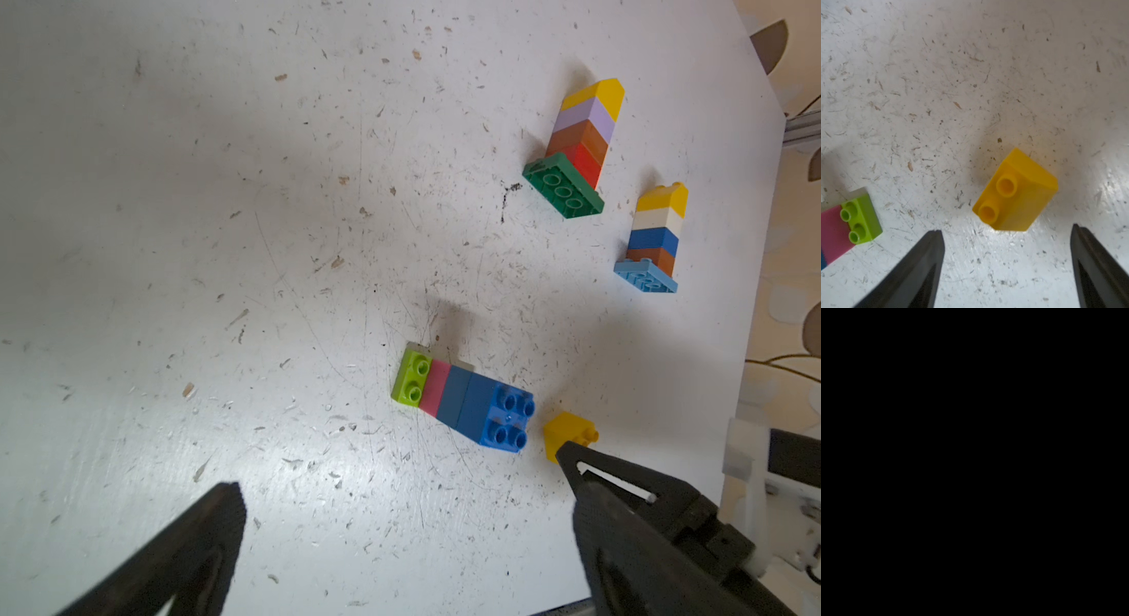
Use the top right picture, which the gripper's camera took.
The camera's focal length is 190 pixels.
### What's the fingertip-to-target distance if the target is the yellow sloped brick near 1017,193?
Estimated at 2.4 centimeters.

